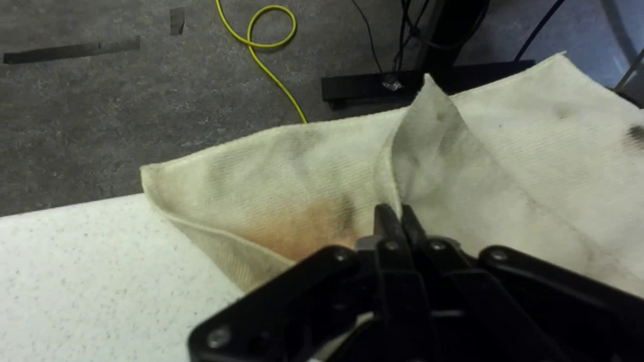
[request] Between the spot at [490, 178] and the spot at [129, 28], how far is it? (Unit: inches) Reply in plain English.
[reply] About 55.3 inches, straight-line.
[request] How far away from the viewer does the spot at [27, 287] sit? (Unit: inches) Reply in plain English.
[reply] Close to 8.8 inches.
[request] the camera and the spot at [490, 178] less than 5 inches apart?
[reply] no
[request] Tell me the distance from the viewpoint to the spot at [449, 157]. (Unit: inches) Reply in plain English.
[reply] It's about 8.0 inches away.
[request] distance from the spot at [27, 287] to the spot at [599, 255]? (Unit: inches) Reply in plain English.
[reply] ~12.7 inches
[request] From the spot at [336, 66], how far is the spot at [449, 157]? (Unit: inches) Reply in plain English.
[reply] Just about 40.5 inches.
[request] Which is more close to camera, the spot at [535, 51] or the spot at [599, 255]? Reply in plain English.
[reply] The spot at [599, 255] is closer to the camera.
